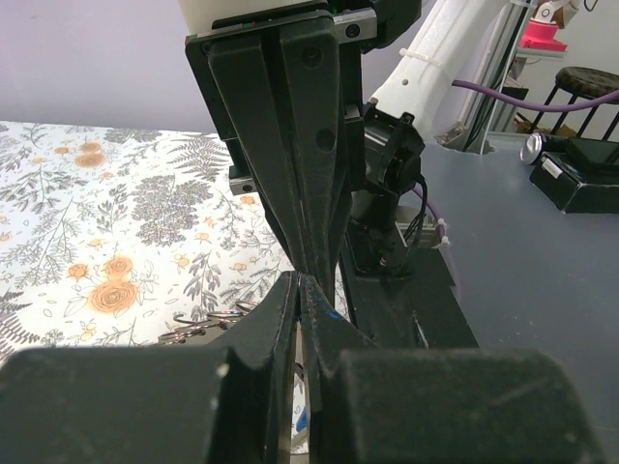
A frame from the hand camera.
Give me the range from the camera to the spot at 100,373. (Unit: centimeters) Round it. That's 3 centimeters.
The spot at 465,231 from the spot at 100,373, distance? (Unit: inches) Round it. I get 21 inches.
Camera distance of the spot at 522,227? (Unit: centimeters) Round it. 54 centimeters or so.
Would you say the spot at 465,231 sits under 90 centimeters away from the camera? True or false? True
